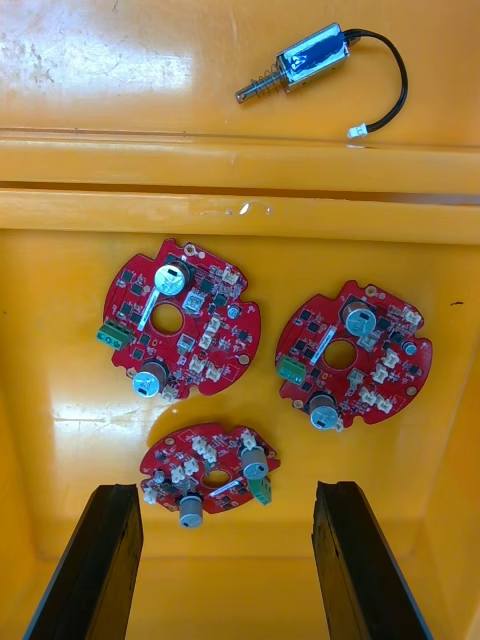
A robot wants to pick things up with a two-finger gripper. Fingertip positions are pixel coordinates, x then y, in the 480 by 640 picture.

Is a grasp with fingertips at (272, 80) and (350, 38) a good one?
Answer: No

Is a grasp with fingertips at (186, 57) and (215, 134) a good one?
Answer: No

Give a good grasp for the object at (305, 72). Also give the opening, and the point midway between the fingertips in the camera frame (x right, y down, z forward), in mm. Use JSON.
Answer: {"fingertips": [[299, 12], [322, 103]], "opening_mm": 40, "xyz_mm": [38, -118, 184]}

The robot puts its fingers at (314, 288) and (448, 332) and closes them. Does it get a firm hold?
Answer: Yes

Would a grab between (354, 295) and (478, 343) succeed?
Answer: No

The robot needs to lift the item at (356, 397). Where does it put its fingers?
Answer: [[279, 341], [349, 430]]

